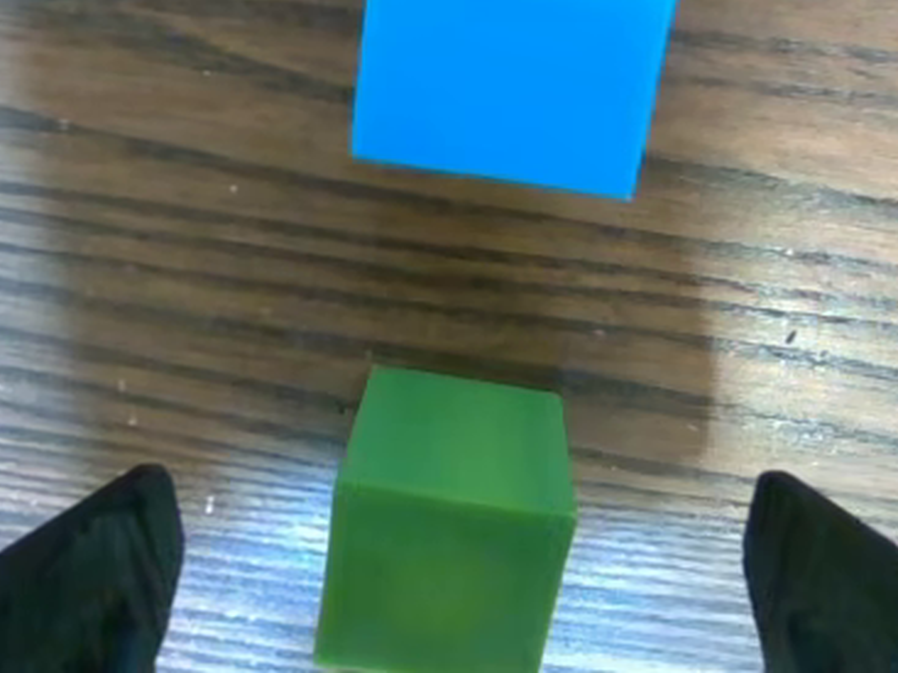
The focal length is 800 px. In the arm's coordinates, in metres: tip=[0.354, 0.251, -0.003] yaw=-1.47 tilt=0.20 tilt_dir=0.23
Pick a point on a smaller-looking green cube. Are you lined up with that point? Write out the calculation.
Smaller-looking green cube: at (451, 522)
Going straight down, the gripper lands at: (463, 486)
Offset right in the image ≈ 0.000 m
Offset up in the image ≈ 0.006 m, after correcting for the viewing angle (in raw pixels, the point is below the landing spot)
Image right, in the arm's axes = (cos(yaw), sin(yaw)) = (cos(-1.47), sin(-1.47)) = (0.101, -0.995)
Image up, in the arm's axes = (-sin(yaw), cos(yaw)) = (0.995, 0.101)
Move = offset right × image right + offset up × image up = 0.000 × (0.101, -0.995) + 0.006 × (0.995, 0.101) = (0.006, 0.001) m
New position = tip + move = (0.354, 0.251) + (0.006, 0.001) = (0.360, 0.252) m
Length of the move = √(0.006² + 0.001²) = 0.006 m
Lined up (within 0.02 m)? 0.006 < 0.02, so yes
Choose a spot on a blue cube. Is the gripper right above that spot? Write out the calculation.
Blue cube: at (522, 18)
Going straight down, the gripper lands at: (463, 486)
Offset right in the image ≈ 0.005 m
Offset up in the image ≈ 0.057 m
Image right, in the arm's axes = (cos(yaw), sin(yaw)) = (cos(-1.47), sin(-1.47)) = (0.101, -0.995)
Image up, in the arm's axes = (-sin(yaw), cos(yaw)) = (0.995, 0.101)
Move = offset right × image right + offset up × image up = 0.005 × (0.101, -0.995) + 0.057 × (0.995, 0.101) = (0.057, 0.001) m
New position = tip + move = (0.354, 0.251) + (0.057, 0.001) = (0.411, 0.252) m
Length of the move = √(0.057² + 0.001²) = 0.057 m
Lined up (within 0.02 m)? 0.057 ≥ 0.02, so no
